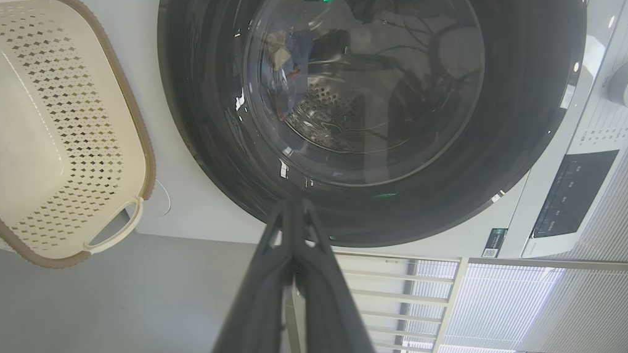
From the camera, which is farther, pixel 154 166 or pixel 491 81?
pixel 154 166

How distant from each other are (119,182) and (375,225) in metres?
0.388

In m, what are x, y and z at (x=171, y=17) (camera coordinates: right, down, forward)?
(-0.162, -0.180, 0.318)

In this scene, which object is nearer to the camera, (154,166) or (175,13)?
(175,13)

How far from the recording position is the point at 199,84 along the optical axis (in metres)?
0.359

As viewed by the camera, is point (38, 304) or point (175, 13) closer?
point (175, 13)

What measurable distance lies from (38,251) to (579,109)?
2.095 feet

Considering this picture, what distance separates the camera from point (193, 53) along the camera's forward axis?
34.0 cm

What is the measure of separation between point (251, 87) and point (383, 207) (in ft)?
0.816

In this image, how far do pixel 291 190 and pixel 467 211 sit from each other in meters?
0.236

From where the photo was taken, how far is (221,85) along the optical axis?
1.195 ft

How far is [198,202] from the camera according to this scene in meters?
0.514

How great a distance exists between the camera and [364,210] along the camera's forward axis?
0.431 m

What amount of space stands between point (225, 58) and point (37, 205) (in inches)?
13.46

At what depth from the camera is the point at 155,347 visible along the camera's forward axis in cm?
69.9

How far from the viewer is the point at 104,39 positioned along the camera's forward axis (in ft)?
1.175

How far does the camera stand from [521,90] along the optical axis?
12.66 inches

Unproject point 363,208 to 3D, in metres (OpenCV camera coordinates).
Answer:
(0.070, 0.045, 0.432)

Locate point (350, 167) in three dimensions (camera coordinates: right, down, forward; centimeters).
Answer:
(5.4, -1.2, 45.3)

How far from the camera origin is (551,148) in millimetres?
368

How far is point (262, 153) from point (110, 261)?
0.389 m
